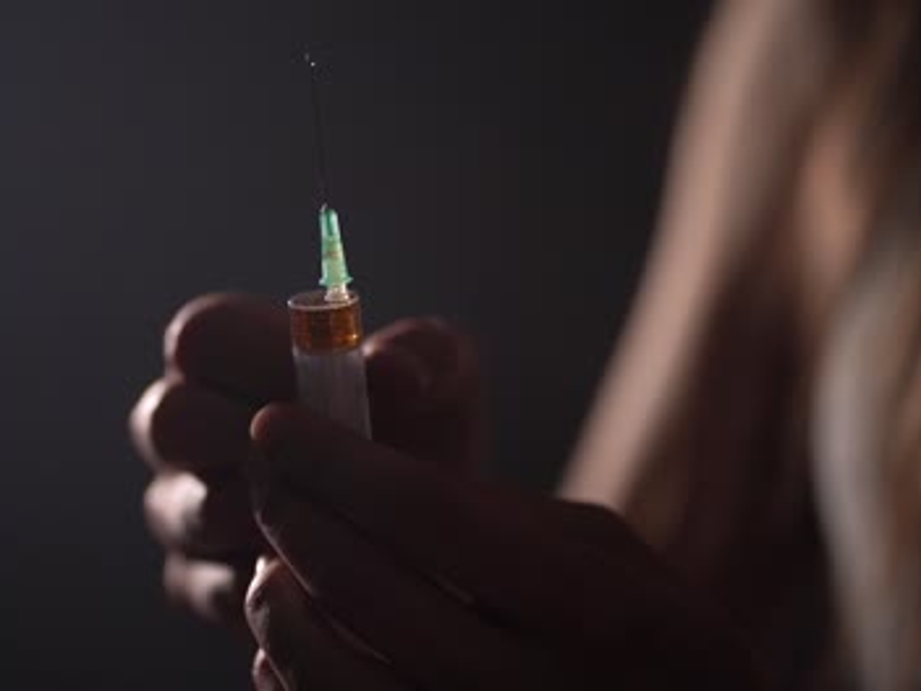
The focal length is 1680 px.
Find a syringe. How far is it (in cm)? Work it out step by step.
Location: (330, 318)
Edge pixels: (310, 56), (336, 420)
Apparent span = sqrt((336 - 310)^2 + (420 - 56)^2) = 365 px
Physical span ≈ 8.8 cm
Distance from the camera = focal length * physical span / apparent span = 1680 * 8.8 / 365 = 40.5 cm
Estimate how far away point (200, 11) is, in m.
0.57
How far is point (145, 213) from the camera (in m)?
0.59
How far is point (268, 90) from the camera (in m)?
0.57
